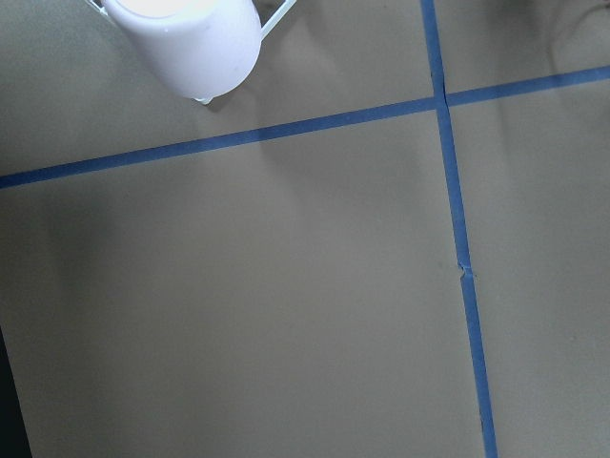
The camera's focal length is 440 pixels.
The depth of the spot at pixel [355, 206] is 35.7 centimeters.
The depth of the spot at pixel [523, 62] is 34.1 centimeters.
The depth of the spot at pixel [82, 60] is 35.7 centimeters.
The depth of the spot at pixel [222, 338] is 37.2 centimeters.
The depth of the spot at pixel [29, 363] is 38.2 centimeters.
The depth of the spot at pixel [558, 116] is 34.3 centimeters.
